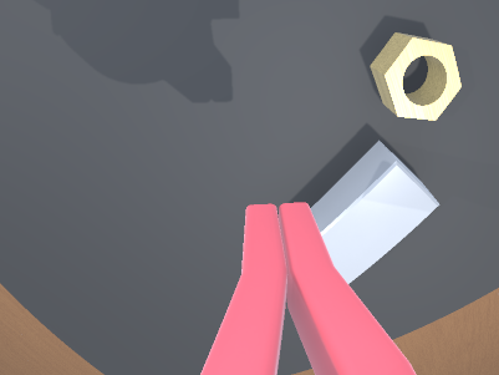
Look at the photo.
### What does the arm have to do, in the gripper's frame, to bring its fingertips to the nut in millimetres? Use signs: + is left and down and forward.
(-88, -33, 66)

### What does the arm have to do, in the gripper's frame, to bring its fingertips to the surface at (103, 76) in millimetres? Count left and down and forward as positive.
(81, -34, 78)

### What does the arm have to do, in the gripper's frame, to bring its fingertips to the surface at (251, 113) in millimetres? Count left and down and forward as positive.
(5, -12, 76)

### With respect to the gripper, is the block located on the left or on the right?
right

